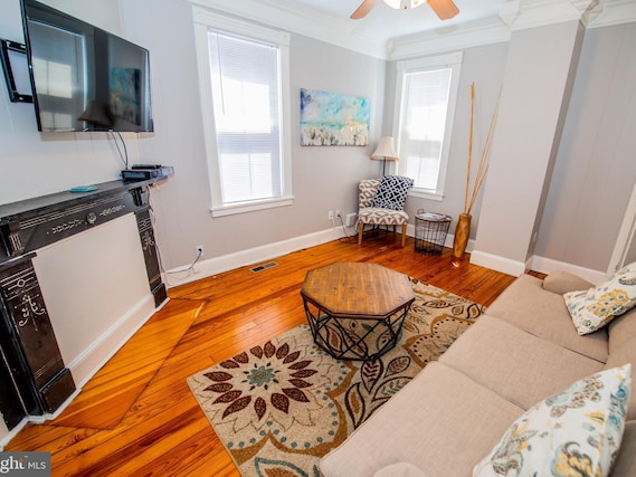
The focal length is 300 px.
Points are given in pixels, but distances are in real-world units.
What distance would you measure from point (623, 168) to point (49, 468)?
15.0 ft

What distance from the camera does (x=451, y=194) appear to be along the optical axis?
4000 mm

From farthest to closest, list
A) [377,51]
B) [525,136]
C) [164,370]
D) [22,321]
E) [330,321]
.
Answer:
[377,51], [525,136], [330,321], [164,370], [22,321]

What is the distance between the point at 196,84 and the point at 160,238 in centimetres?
143

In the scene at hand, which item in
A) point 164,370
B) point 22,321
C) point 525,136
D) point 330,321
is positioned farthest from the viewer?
point 525,136

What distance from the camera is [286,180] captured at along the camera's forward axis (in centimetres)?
365

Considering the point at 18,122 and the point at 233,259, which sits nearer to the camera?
the point at 18,122

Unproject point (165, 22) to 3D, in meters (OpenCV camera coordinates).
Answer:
(-1.22, -1.75, 2.51)

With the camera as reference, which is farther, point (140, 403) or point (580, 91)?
point (580, 91)

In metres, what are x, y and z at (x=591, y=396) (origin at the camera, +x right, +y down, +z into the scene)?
(0.68, 0.39, 0.72)

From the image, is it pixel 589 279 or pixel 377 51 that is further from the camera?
pixel 377 51

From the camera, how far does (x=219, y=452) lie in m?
1.48

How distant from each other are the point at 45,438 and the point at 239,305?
1.39 m

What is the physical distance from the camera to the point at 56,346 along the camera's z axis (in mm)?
1721

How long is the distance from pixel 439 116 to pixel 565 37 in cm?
147

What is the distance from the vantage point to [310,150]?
3764 mm

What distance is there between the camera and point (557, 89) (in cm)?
270

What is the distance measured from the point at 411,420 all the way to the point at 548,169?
301cm

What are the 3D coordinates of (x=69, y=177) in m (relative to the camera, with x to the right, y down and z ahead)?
(-1.55, -0.39, 1.97)

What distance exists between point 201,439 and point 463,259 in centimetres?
331

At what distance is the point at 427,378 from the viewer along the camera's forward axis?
1.30 meters

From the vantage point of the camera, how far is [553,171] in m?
3.10

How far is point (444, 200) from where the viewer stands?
4089 millimetres
